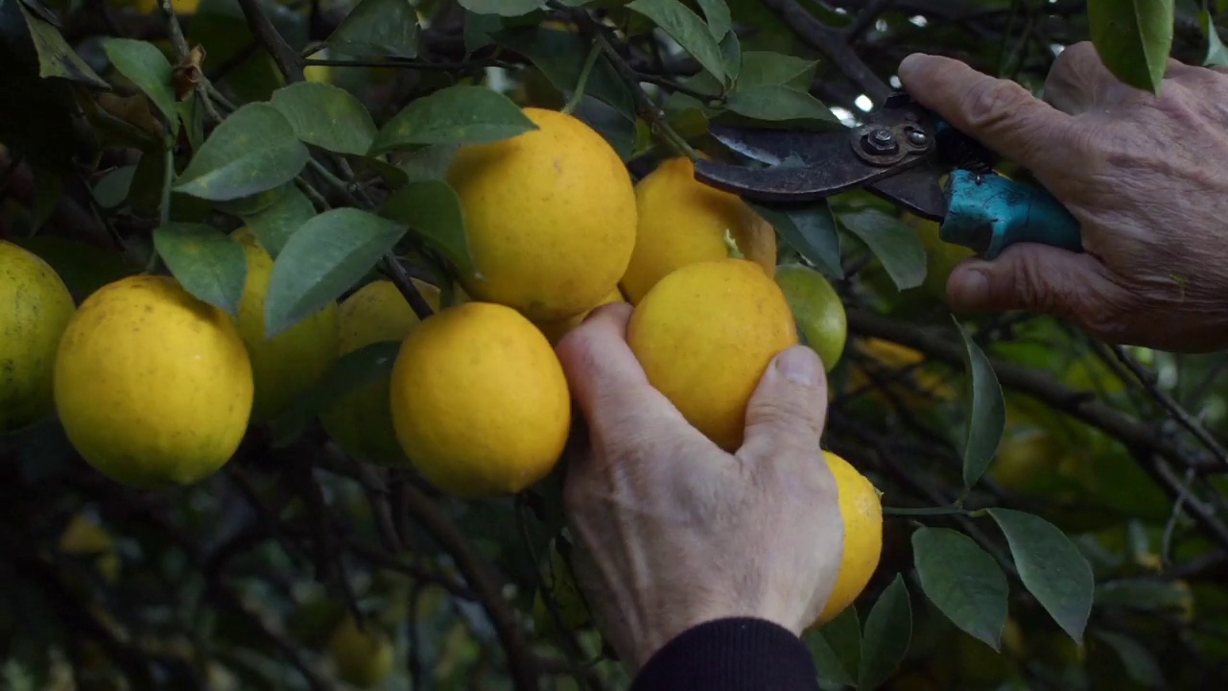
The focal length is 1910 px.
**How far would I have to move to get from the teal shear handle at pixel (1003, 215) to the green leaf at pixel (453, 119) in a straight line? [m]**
0.241 m

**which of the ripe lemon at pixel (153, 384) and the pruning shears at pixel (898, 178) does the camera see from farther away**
The pruning shears

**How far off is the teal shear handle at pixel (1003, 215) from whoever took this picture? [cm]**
74.6 cm

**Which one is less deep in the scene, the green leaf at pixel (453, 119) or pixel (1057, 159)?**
The green leaf at pixel (453, 119)

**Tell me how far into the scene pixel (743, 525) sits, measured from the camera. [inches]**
25.9 in

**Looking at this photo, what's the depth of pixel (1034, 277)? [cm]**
75.6 cm

